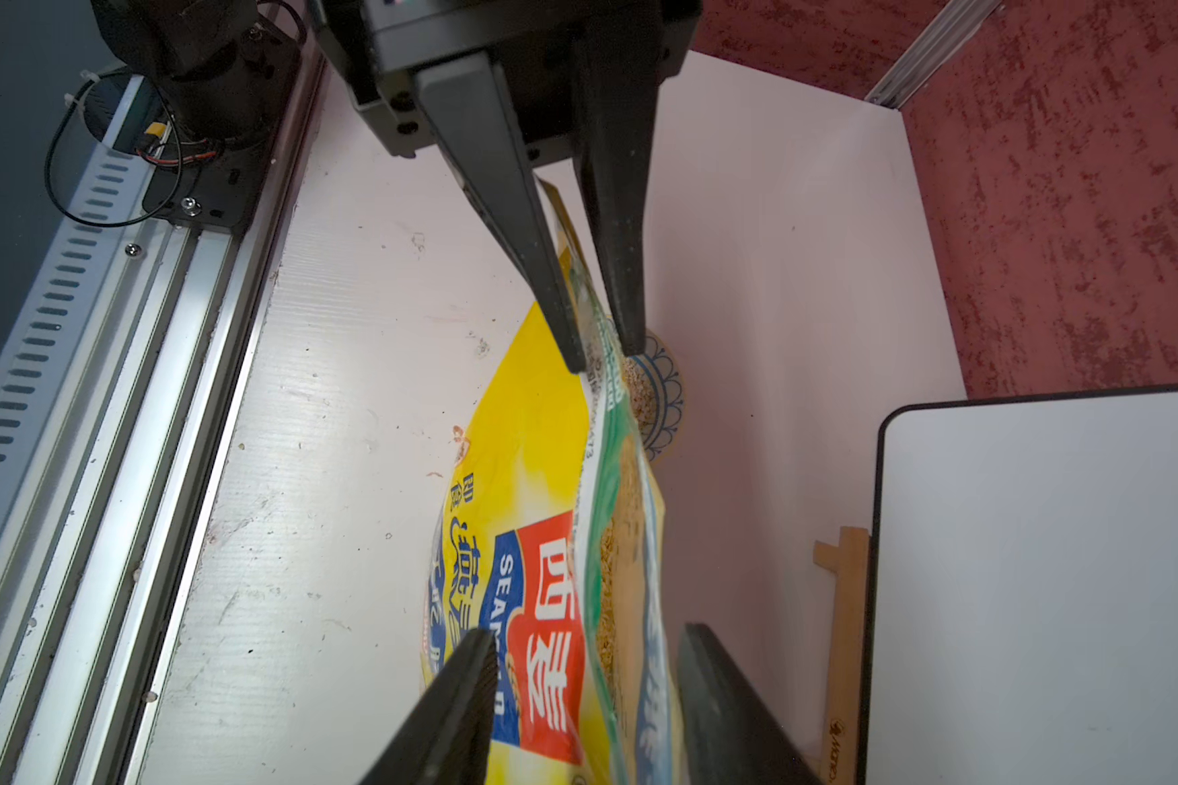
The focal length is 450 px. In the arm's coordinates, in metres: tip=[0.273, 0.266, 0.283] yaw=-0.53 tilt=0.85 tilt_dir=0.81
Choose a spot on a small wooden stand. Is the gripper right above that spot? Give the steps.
Small wooden stand: pixel (843, 559)
Going straight down, the gripper lands at: (547, 630)
Error right in the image ≈ 0.271 m
Error up in the image ≈ 0.029 m
Image right, in the arm's axes = (cos(yaw), sin(yaw)) = (cos(-0.53), sin(-0.53)) = (0.863, -0.506)
Image up, in the arm's axes = (-sin(yaw), cos(yaw)) = (0.506, 0.863)
Move = error right · image right + error up · image up = 0.271 · (0.863, -0.506) + 0.029 · (0.506, 0.863) = (0.249, -0.112) m
New position = tip + move = (0.273, 0.266) + (0.249, -0.112) = (0.522, 0.154) m
Length of the move = √(0.249² + (-0.112)²) = 0.273 m
Lined up (within 0.02 m)? 0.273 ≥ 0.02, so no
